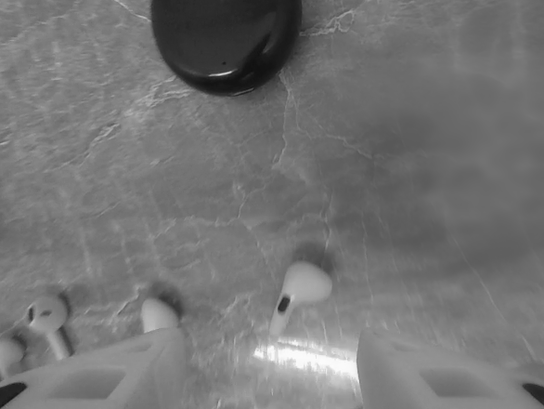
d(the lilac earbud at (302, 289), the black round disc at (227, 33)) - 0.08 m
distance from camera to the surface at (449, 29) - 0.11 m
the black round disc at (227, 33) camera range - 0.11 m
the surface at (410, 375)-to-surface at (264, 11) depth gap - 0.04 m
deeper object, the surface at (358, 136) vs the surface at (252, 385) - the surface at (252, 385)
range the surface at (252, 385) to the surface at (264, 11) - 0.13 m
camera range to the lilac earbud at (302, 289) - 0.12 m
